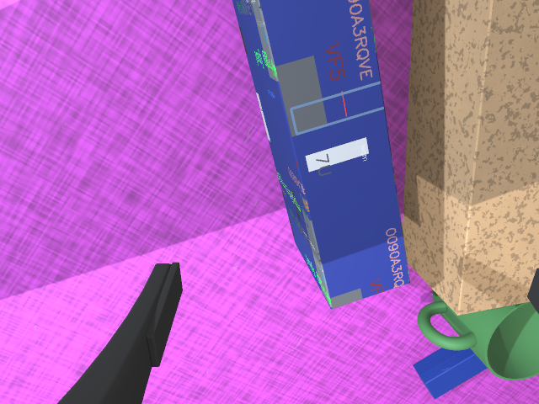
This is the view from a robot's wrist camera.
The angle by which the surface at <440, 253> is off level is 90 deg.
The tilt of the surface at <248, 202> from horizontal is 0 deg.
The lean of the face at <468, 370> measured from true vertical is 90 deg.
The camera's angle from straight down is 25 deg.
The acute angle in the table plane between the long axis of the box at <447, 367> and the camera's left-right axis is 30 deg.
